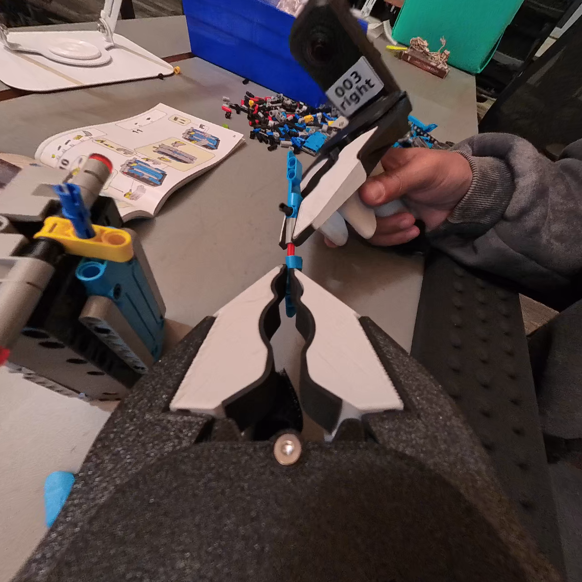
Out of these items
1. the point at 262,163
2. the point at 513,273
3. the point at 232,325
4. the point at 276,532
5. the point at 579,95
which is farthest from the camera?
the point at 579,95

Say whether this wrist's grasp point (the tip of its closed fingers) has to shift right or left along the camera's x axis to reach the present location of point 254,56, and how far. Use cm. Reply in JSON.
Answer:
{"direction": "left", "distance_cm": 6.3}

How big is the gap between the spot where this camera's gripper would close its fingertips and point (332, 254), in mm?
114

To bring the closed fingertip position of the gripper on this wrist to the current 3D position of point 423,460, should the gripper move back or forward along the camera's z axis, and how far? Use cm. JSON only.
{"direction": "back", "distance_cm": 9.9}

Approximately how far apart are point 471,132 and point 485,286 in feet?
1.828

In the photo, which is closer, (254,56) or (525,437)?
(525,437)

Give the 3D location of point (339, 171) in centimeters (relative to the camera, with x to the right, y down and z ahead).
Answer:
(3.1, -7.7, 15.7)

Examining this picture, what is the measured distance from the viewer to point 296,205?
0.154m

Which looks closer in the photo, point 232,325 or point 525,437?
point 232,325

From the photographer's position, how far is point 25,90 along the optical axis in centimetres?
29.0

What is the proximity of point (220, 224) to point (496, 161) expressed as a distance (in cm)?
26.9

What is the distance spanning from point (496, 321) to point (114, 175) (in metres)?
0.380

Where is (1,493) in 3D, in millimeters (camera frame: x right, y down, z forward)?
(-138, 96, 116)

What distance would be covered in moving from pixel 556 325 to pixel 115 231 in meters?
0.355

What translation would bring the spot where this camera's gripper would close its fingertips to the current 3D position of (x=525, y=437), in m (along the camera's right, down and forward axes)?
(0.162, 0.115, 0.016)

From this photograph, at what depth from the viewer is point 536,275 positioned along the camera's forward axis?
24.5 centimetres

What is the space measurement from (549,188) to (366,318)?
0.863 ft

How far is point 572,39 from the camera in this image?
904mm

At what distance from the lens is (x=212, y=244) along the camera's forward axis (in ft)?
0.745

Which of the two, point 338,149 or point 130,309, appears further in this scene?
point 338,149

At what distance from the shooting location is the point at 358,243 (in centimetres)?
27.3

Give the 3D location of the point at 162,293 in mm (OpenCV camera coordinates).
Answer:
(-100, 2, 190)

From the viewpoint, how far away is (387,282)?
0.818ft

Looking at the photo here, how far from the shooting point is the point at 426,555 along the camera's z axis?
0.039m

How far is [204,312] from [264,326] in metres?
0.113

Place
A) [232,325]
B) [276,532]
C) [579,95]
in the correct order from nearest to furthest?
[276,532] < [232,325] < [579,95]

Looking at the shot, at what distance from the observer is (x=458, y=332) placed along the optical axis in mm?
208
